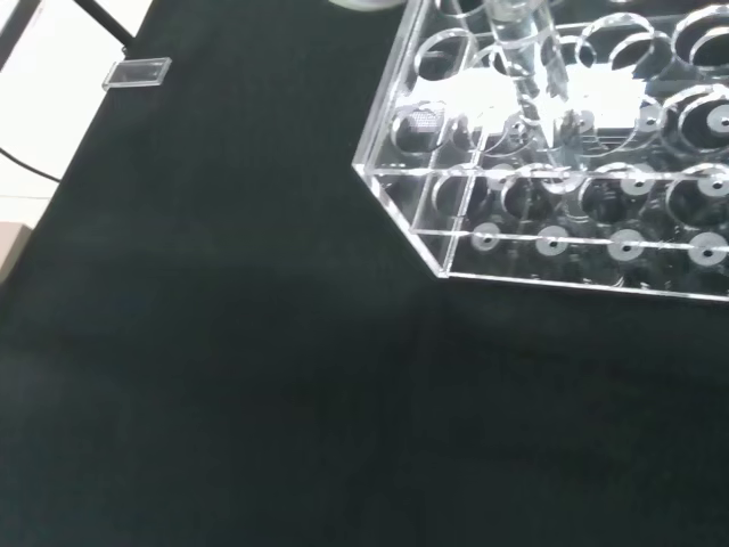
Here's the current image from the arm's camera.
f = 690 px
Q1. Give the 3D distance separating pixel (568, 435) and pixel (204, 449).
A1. They're about 0.137m apart.

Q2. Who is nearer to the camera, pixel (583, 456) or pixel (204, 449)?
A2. It's pixel (583, 456).

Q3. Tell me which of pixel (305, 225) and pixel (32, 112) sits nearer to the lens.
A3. Pixel (305, 225) is nearer the lens.

